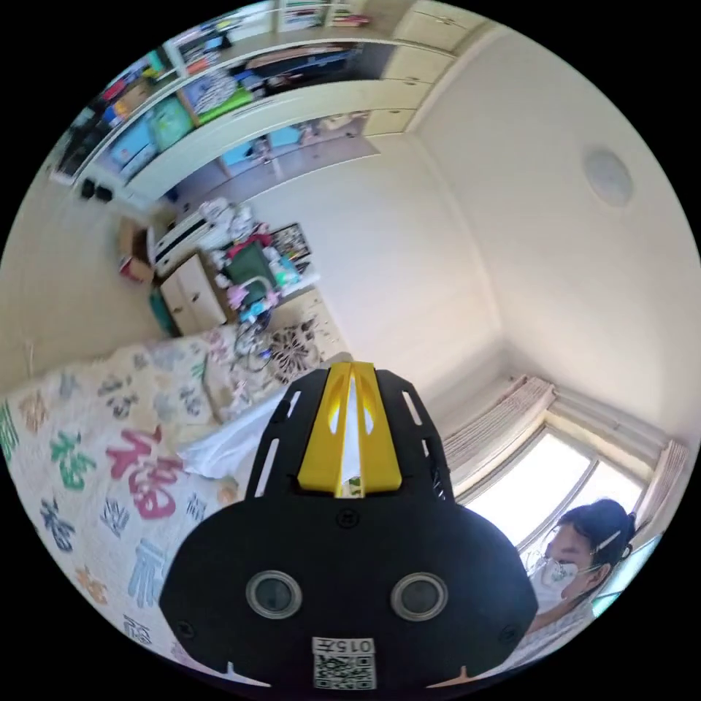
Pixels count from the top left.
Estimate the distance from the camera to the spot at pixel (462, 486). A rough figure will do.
6 ft
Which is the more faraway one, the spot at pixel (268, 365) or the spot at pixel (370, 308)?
The spot at pixel (370, 308)
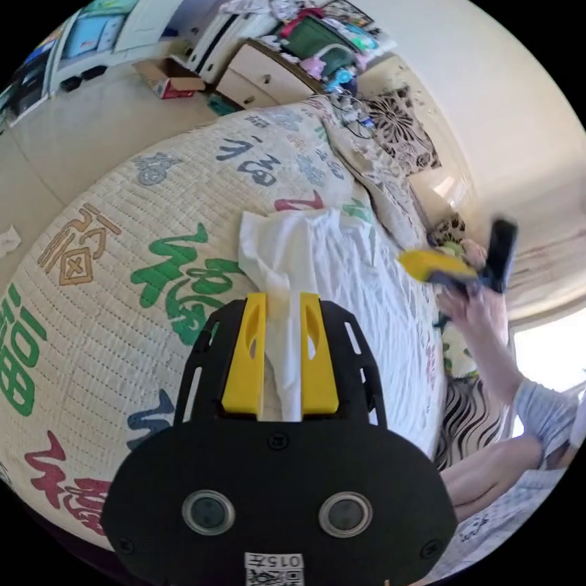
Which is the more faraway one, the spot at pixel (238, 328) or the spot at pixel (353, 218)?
The spot at pixel (353, 218)
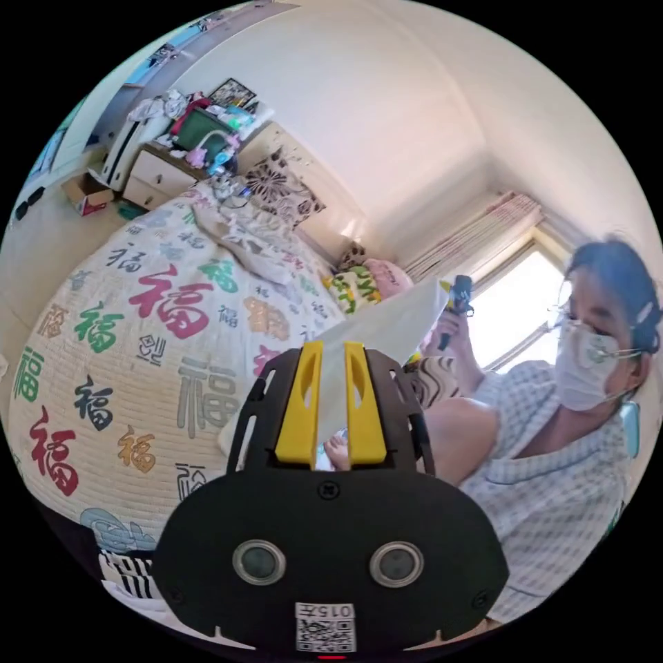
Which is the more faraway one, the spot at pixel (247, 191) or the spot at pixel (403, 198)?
The spot at pixel (403, 198)
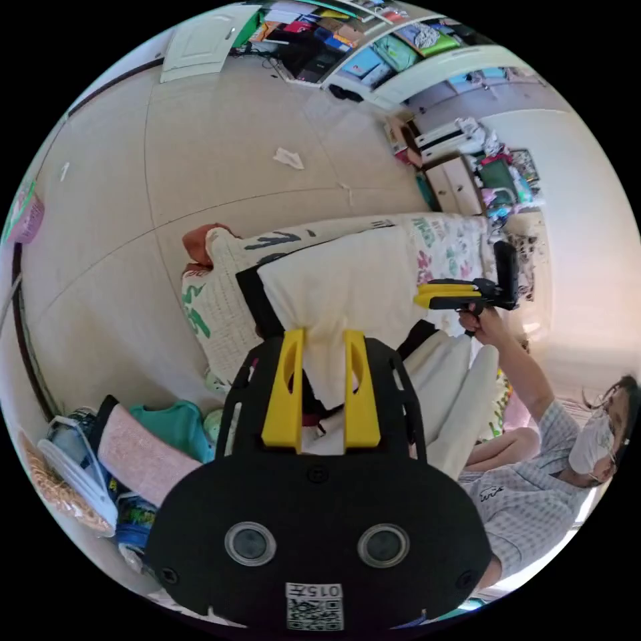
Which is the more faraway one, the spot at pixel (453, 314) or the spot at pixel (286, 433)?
The spot at pixel (453, 314)
